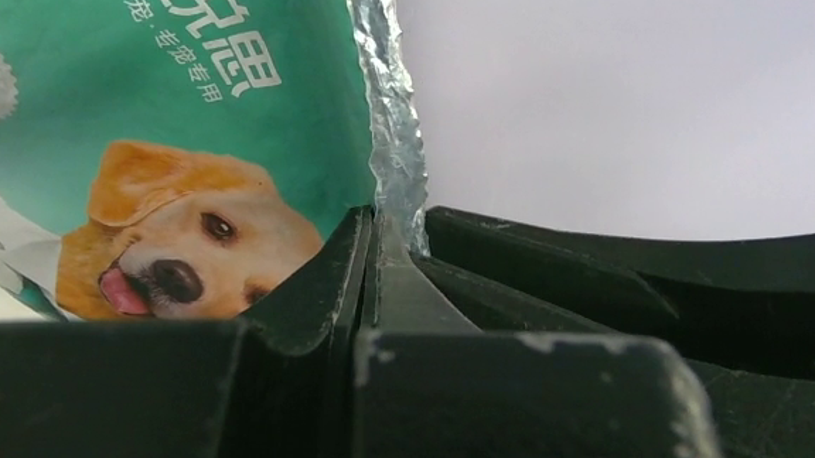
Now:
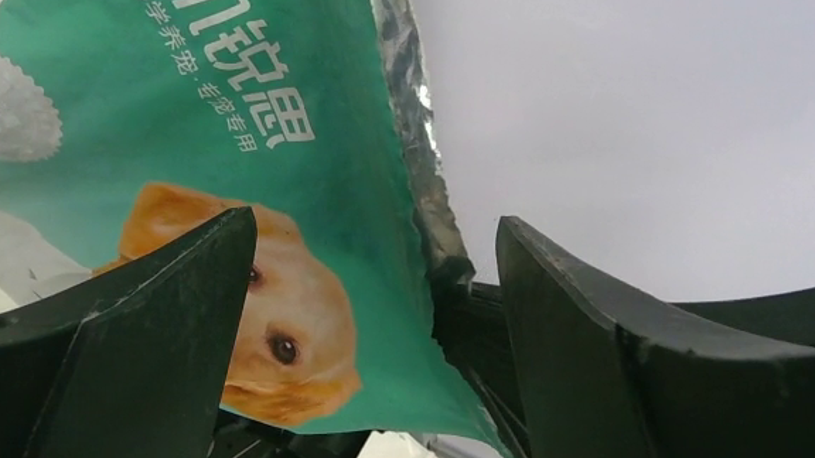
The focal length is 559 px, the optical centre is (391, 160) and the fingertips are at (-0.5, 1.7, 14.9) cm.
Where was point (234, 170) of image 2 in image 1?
[200, 122]
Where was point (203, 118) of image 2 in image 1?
[163, 68]
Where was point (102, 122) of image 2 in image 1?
[58, 77]
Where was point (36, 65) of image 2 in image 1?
out of view
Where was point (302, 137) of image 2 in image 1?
[268, 83]
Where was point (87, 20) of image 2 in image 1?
out of view
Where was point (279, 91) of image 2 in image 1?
[240, 35]
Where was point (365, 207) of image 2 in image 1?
[335, 151]
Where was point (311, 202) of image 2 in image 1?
[282, 150]
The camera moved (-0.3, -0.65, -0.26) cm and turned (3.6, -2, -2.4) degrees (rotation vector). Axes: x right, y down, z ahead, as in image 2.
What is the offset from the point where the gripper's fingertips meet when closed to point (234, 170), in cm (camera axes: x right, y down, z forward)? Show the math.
In image 1: (200, 122)
Lens distortion: small
With the camera's turn undone = (200, 122) rotated by (-3.6, 2, 2.4) degrees = (223, 150)
Disparity in y = 150 - 170 = -20 px
Pixels from centre = 150 - 160 = -10 px
Depth = (focal length * move down - pixels from centre * move ahead) / disparity = (559 * (-0.65) - (-10) * (-0.26)) / (-20) = (-363.35 - 2.6) / (-20) = -365.95 / (-20) = 18.3 cm
Right of the camera = (x - centre x) * depth / focal length = (234 - 391) * 18.3 / 559 = -5.1 cm
Down from the camera = (y - centre y) * depth / focal length = (170 - 160) * 18.3 / 559 = 0.3 cm
From the fingertips = (right, down, depth) - fingertips = (-5.1, 0.3, 18.3) - (-0.5, 1.7, 14.9) = (-4.6, -1.4, 3.4) cm
Is that point where the fingertips would close? no
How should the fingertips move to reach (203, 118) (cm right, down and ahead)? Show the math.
In image 1: (163, 68)
Lens distortion: small
With the camera's turn undone = (163, 68) rotated by (-3.6, 2, 2.4) degrees = (191, 96)
Disparity in y = 96 - 118 = -22 px
Pixels from centre = 96 - 160 = -64 px
Depth = (focal length * move down - pixels from centre * move ahead) / disparity = (559 * (-0.65) - (-64) * (-0.26)) / (-22) = (-363.35 - 16.64) / (-22) = -379.99 / (-22) = 17.3 cm
Right of the camera = (x - centre x) * depth / focal length = (203 - 391) * 17.3 / 559 = -5.8 cm
Down from the camera = (y - centre y) * depth / focal length = (118 - 160) * 17.3 / 559 = -1.3 cm
From the fingertips = (right, down, depth) - fingertips = (-5.8, -1.3, 17.3) - (-0.5, 1.7, 14.9) = (-5.3, -3.0, 2.4) cm
Is that point where the fingertips would close? no
